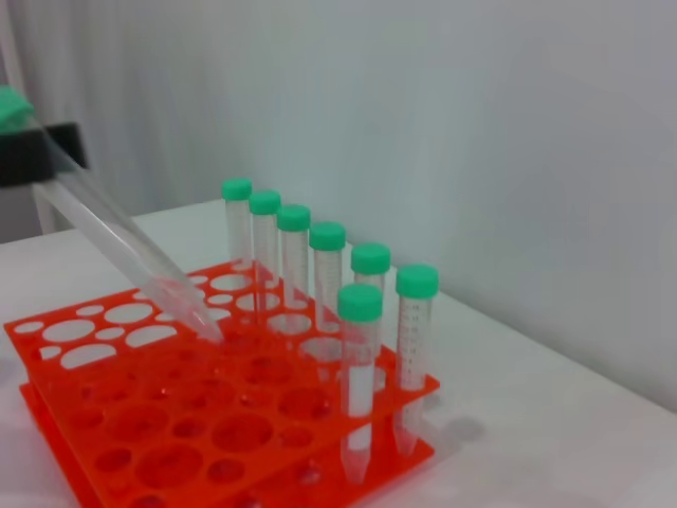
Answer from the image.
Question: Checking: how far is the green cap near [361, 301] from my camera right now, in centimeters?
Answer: It's about 29 cm away.

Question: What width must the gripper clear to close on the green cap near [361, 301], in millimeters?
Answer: Just about 20 mm.

